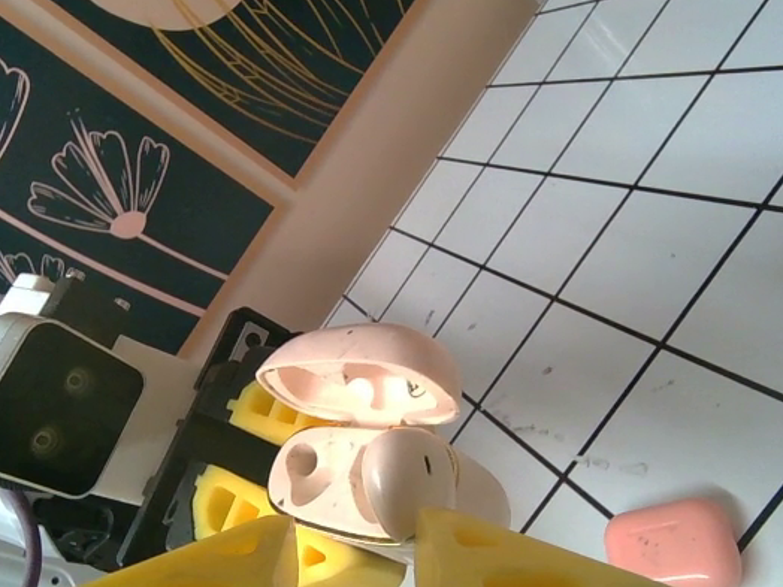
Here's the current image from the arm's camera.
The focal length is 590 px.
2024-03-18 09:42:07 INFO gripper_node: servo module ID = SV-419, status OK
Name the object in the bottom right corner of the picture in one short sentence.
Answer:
It is a small, smooth pink object with rounded corners.
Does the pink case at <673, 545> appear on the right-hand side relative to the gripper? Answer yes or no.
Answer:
Yes
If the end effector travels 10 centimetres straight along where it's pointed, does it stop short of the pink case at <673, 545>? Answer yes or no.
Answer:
Yes
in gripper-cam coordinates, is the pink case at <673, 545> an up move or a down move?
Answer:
Down
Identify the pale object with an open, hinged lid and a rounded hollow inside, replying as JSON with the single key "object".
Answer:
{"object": "earbud case"}
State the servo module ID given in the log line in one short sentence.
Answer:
The servo module ID is SV-419.
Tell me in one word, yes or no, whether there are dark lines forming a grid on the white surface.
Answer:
Yes
